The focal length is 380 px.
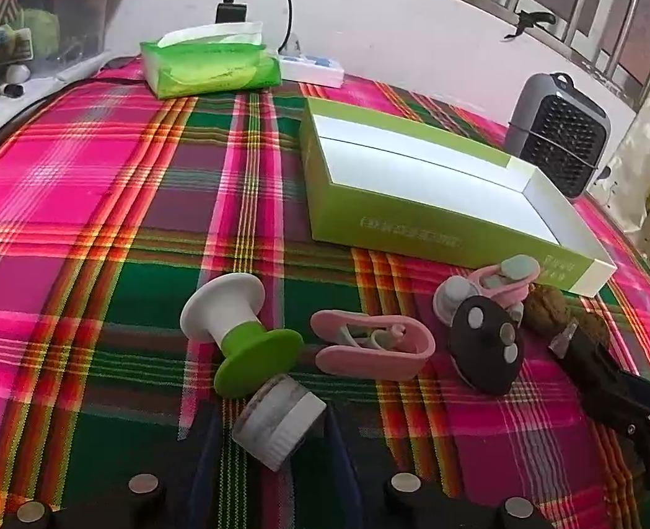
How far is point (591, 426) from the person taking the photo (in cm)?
16.0

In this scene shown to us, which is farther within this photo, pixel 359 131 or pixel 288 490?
pixel 359 131

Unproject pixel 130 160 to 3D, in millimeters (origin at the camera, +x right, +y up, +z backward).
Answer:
(-128, 74, -227)

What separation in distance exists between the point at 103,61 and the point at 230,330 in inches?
22.41

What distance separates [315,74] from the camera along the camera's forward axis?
452mm

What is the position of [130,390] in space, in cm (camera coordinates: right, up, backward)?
(-6.8, -4.4, -11.7)

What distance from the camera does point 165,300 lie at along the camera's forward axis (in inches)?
5.93

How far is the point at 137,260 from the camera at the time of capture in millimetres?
163

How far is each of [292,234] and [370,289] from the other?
5.1 cm

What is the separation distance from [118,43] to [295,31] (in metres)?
0.30

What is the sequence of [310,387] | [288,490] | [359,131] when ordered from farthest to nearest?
[359,131] → [310,387] → [288,490]

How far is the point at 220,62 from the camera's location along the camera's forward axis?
0.34m

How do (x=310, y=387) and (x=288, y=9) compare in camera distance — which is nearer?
(x=310, y=387)

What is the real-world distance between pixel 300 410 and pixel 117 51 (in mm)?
672

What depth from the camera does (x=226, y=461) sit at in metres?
0.11

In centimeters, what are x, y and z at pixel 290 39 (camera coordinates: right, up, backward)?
(-3.6, 31.0, -45.8)

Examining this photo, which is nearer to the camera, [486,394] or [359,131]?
[486,394]

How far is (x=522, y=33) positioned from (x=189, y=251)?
2.244ft

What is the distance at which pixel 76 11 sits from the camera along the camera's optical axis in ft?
1.19

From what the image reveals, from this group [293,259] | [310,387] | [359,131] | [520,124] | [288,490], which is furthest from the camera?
[520,124]

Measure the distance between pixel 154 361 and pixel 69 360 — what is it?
3.4 centimetres

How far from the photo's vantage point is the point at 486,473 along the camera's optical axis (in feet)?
0.42

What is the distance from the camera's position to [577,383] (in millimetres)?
176
